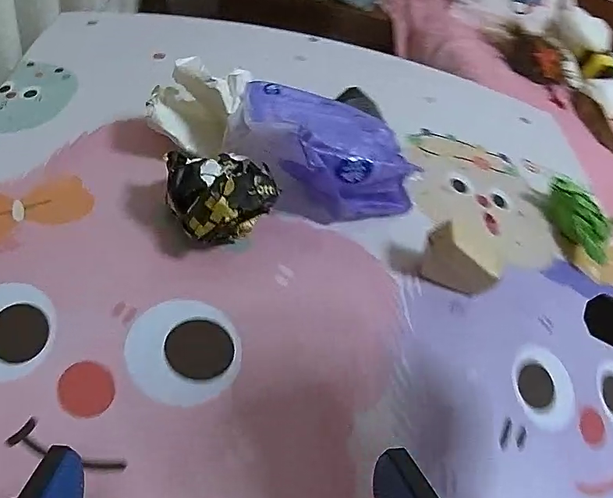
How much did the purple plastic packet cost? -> Can't tell from the photo.
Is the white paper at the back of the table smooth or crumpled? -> The white paper is crumpled.
Range to the crumpled black-and-gold foil wrapper at <221, 197>, in centimetres? Round it. Just the number. -> 29
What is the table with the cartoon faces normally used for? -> A table is normally used for putting things on, such as for playing, eating or drawing.
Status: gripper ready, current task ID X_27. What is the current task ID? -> The current task ID is X_27.
